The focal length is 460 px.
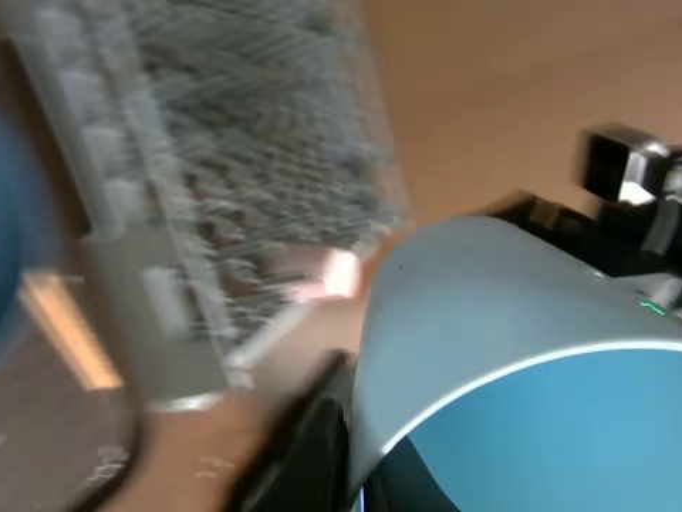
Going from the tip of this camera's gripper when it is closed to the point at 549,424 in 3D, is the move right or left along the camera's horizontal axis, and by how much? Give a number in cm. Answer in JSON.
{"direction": "right", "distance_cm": 5.1}

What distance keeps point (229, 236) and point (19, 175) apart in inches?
9.33

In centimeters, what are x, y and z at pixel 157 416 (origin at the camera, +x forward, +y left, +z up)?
(40.6, 16.1, -14.0)

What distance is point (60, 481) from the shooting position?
1.065 feet

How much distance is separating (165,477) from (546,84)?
0.799 meters

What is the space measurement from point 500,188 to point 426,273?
2.753 feet

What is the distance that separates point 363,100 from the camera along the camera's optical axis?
29.77 inches

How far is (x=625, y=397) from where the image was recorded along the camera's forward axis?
9.9 centimetres

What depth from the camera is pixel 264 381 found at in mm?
546

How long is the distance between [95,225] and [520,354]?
36.7 centimetres

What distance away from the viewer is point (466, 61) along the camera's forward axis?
81.9cm

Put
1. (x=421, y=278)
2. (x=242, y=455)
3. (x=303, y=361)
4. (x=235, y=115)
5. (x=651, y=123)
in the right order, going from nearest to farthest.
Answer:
(x=421, y=278) < (x=242, y=455) < (x=235, y=115) < (x=303, y=361) < (x=651, y=123)

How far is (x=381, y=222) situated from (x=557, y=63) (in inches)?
15.80

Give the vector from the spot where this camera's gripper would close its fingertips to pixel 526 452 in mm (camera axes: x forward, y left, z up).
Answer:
(20, -46, -16)

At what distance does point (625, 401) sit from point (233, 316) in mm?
432

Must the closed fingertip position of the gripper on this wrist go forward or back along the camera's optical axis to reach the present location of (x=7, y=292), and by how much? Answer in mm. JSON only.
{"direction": "forward", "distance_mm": 185}

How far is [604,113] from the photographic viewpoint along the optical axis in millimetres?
765

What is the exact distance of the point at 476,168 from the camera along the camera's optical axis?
88.1 centimetres

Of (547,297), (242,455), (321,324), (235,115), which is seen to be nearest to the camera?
(547,297)

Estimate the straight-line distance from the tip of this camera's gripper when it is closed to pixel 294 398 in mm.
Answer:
524

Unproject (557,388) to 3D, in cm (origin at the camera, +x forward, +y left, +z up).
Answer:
(11.5, -5.5, -3.4)

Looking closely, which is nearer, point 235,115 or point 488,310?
point 488,310

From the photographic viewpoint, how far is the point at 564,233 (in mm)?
311

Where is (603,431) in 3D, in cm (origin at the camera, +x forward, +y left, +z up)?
(10.3, -6.0, -4.0)

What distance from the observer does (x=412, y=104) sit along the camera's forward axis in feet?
2.903

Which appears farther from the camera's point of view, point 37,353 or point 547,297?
point 37,353

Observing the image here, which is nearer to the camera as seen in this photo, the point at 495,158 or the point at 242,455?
the point at 242,455
